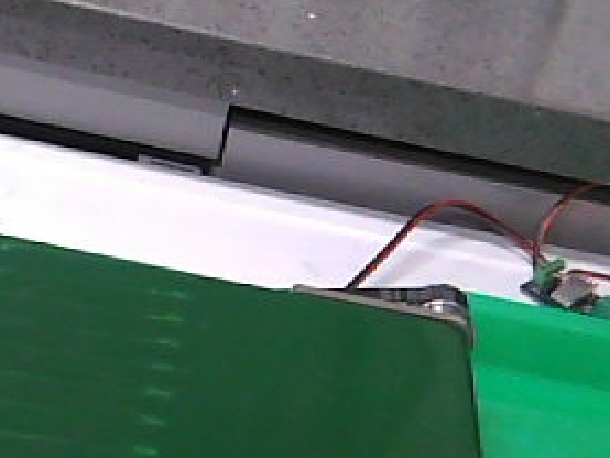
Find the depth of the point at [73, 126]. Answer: Around 628 mm
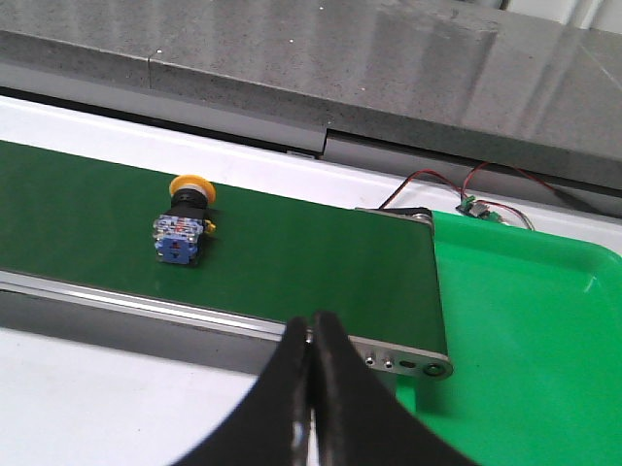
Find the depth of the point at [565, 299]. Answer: Around 508 mm
